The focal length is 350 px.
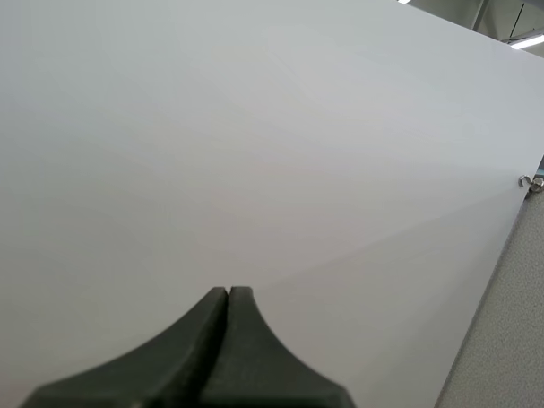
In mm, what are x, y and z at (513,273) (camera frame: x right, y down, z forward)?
(345, 100, 493)

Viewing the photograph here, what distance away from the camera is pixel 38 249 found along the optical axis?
43.5cm

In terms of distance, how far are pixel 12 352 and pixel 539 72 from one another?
0.80 meters

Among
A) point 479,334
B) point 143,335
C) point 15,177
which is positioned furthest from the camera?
point 479,334

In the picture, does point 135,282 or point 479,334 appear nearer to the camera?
point 135,282

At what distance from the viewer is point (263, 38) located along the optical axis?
409 millimetres

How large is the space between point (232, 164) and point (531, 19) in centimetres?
447.7

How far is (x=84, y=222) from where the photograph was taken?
1.422ft

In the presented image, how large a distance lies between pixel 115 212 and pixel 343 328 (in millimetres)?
354

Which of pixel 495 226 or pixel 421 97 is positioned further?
pixel 495 226

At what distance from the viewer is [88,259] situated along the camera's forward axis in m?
0.45

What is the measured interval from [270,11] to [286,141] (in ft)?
0.50

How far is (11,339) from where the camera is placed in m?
0.46

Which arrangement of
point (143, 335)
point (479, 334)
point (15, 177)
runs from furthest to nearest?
point (479, 334)
point (143, 335)
point (15, 177)

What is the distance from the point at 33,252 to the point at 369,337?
475mm

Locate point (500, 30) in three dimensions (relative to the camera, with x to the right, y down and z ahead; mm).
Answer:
(2564, -1943, 3889)

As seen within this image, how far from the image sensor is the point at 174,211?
17.39 inches

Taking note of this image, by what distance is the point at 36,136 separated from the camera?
1.328 ft

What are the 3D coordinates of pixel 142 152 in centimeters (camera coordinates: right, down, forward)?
(-15.7, -6.2, 42.2)

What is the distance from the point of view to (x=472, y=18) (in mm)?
3987

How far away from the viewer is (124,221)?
43.8 cm

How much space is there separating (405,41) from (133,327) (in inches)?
20.29
